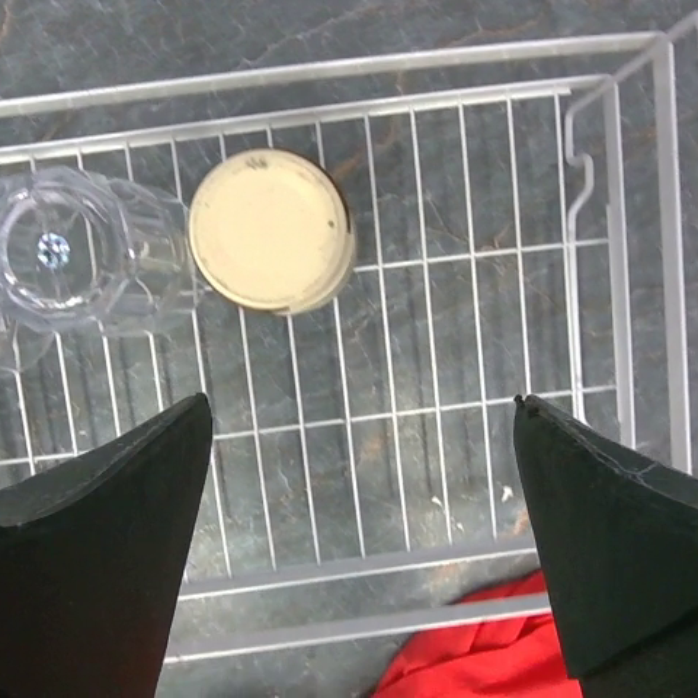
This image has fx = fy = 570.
### How far in the gripper's pointing direction does the tan cup near (266, 230) lie beyond the fingertips? Tell me briefly.
102 mm in the pointing direction.

### Compared with the jaws, is the tan cup near (266, 230) on the left or the right? Answer in a sentence.
It's left for the tan cup near (266, 230).

